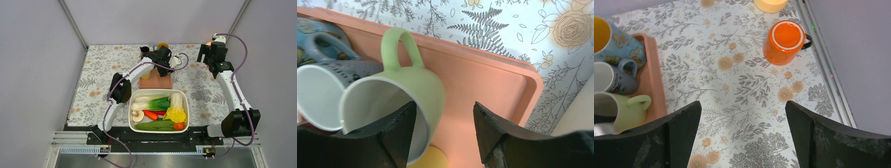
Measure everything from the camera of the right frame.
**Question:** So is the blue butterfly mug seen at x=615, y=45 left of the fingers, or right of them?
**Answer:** left

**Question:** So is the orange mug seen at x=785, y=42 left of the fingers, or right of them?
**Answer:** right

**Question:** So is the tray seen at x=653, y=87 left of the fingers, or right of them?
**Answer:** left

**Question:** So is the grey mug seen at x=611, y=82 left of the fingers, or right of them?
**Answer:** left

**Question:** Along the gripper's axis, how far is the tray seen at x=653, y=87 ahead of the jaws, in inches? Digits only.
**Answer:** 5.9

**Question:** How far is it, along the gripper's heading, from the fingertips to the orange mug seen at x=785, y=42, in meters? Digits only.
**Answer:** 0.209

